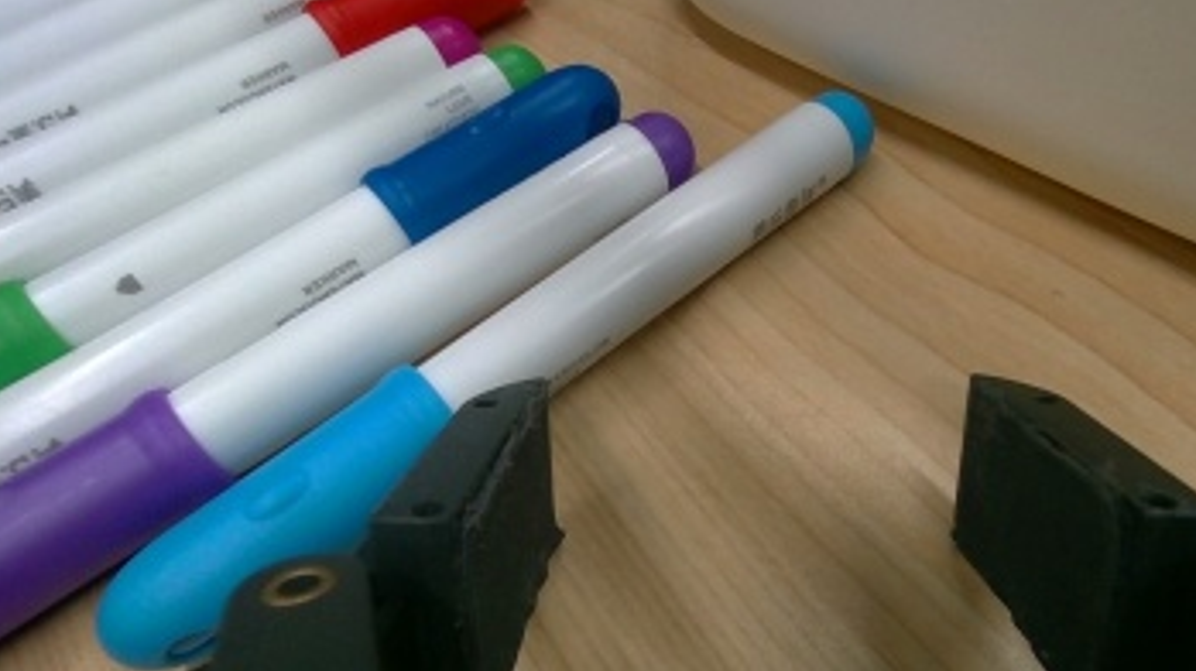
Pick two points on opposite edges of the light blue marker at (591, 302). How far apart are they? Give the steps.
Actual size ≈ 12.9 cm
Edges: (107, 648), (860, 111)
Size in pixels = √((860 − 107)² + (648 − 111)²) = 925 px
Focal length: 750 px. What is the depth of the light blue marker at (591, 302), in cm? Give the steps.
Distance from the camera = focal length × actual size ÷ size in pixels = 750 × 12.9 ÷ 925 = 10.5 cm
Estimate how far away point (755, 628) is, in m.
0.099
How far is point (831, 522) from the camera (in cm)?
10.7
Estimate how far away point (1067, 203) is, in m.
0.137
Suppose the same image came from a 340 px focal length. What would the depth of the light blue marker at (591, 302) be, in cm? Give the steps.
Distance from the camera = focal length × actual size ÷ size in pixels = 340 × 12.9 ÷ 925 = 4.7 cm
